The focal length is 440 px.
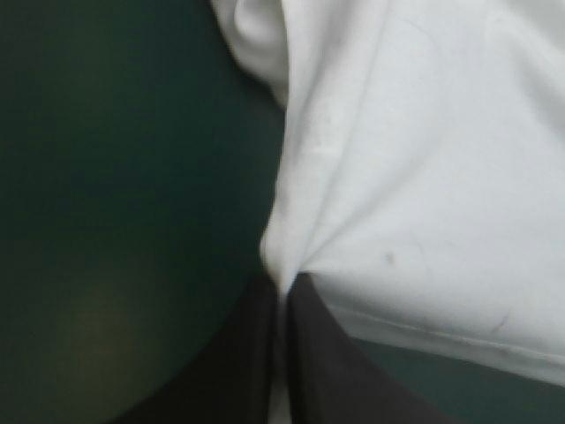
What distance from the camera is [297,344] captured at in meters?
0.09

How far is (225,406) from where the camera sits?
62 millimetres

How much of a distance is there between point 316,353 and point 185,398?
25 millimetres

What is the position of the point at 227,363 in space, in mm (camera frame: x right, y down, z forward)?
(-9, 30, 75)

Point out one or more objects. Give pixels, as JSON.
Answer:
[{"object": "T-shirt", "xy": [425, 160]}]

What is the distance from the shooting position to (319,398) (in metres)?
0.06

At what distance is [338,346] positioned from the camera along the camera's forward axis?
8.1cm

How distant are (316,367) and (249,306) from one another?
26 millimetres

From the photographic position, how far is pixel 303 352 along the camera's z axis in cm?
8.0

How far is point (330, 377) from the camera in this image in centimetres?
7.1

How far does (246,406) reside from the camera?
0.06m

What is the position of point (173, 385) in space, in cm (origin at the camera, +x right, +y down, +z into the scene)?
(-1.6, 3.0, 6.8)

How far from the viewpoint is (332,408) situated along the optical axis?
0.201 ft
